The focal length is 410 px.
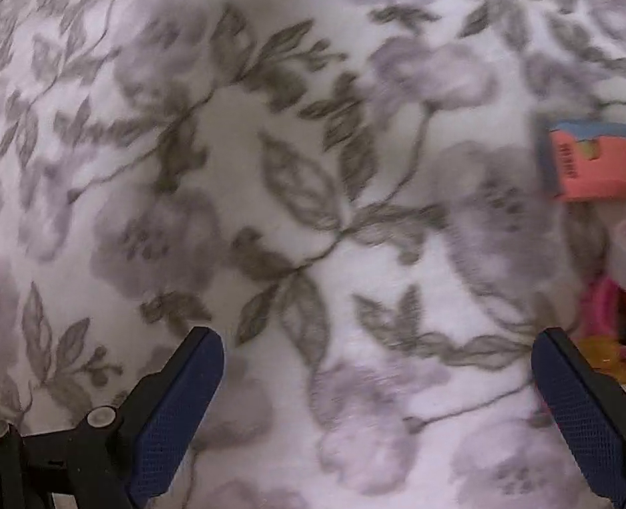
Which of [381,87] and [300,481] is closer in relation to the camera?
[300,481]

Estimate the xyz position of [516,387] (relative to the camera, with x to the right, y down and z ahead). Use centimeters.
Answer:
(9.1, 6.3, 16.5)

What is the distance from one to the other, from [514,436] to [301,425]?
9.8cm

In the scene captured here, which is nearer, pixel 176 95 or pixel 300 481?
pixel 300 481

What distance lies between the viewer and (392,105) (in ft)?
0.625

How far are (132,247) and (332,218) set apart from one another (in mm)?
101

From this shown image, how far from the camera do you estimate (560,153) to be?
158 mm

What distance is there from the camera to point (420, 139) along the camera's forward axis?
0.186m

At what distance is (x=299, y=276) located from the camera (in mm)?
182

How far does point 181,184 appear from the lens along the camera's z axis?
0.194 meters

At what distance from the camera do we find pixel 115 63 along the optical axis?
0.691ft

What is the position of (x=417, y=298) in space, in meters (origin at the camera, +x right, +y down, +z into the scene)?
(0.045, 0.020, 0.176)

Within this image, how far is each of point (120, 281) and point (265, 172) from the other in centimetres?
9.1

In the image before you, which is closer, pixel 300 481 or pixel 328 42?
pixel 300 481

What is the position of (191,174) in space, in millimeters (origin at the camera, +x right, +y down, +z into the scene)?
(-61, -38, 194)

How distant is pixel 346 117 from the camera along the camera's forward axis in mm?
192

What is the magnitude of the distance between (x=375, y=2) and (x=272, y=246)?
15.0cm

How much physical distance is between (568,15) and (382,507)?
0.298m

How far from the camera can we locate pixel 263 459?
0.171m

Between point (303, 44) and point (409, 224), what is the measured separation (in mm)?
113

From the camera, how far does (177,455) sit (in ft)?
0.287
